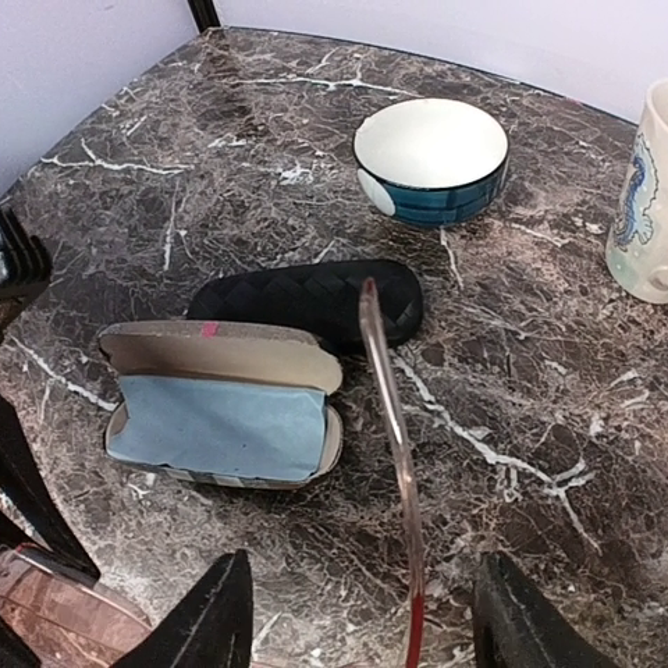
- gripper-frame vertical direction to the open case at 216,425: Down.
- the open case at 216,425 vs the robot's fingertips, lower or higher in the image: Higher.
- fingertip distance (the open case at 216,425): 214mm.
